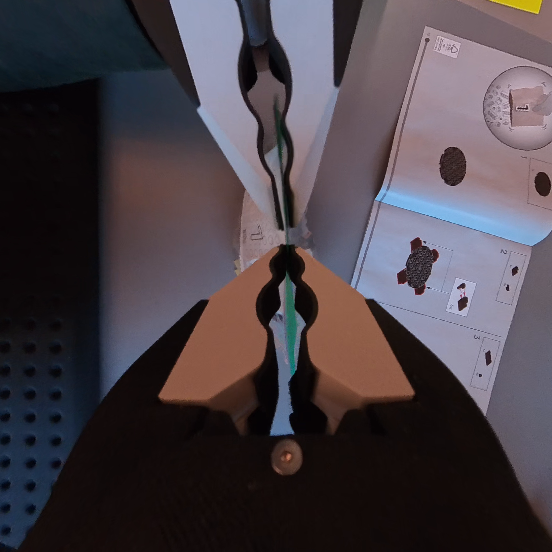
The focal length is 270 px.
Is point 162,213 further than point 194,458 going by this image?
Yes

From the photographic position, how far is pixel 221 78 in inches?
4.29

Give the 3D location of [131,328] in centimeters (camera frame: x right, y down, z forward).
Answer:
(-14.5, 5.3, 28.0)

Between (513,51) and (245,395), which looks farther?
(513,51)

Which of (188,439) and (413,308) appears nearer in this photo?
(188,439)

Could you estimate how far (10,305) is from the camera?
260 millimetres

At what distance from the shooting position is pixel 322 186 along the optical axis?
0.888ft

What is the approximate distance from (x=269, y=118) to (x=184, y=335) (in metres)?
0.260

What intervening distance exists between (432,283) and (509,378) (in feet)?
0.434

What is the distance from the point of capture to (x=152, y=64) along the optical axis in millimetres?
217

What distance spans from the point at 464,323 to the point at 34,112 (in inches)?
18.34

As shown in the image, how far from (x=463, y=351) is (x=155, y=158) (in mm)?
376

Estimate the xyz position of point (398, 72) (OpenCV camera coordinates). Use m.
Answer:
(0.127, -0.211, 0.265)

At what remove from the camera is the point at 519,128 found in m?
0.263

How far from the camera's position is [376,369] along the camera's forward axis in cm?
7.0

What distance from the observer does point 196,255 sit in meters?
0.276

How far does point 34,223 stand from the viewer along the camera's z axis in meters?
0.257
